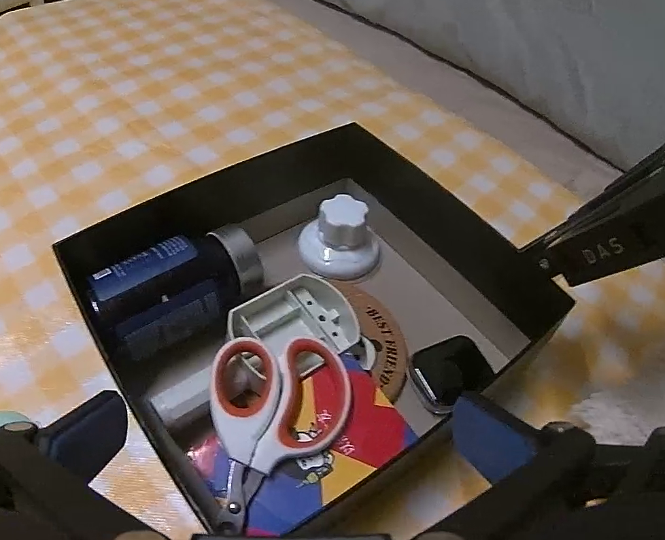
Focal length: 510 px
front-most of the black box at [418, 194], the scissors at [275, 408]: the scissors
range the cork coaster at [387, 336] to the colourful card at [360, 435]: 0.07m
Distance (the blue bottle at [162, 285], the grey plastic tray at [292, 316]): 0.07m
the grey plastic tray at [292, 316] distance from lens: 0.26m
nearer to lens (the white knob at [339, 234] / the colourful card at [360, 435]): the colourful card
